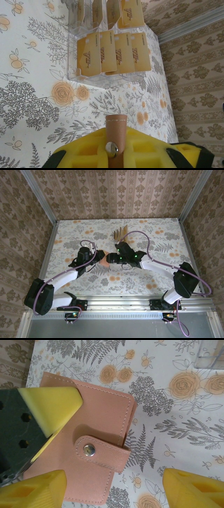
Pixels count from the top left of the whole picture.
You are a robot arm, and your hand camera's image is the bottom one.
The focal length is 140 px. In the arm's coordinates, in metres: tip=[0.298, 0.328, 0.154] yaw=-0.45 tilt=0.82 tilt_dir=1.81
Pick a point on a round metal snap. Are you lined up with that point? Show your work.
Round metal snap: pixel (89, 450)
Where the gripper would land if lowered vertically: (165, 459)
Error right in the image ≈ -0.024 m
Error up in the image ≈ 0.017 m
Image right, in the arm's axes = (cos(yaw), sin(yaw)) = (cos(-0.45), sin(-0.45)) = (0.900, -0.435)
Image up, in the arm's axes = (-sin(yaw), cos(yaw)) = (0.435, 0.900)
Move = error right × image right + error up × image up = -0.024 × (0.900, -0.435) + 0.017 × (0.435, 0.900) = (-0.014, 0.026) m
Goal = tip + move = (0.298, 0.328) + (-0.014, 0.026) = (0.284, 0.354) m
Length of the move = √((-0.014)² + 0.026²) = 0.030 m
Lined up (within 0.02 m)? 0.030 ≥ 0.02, so no
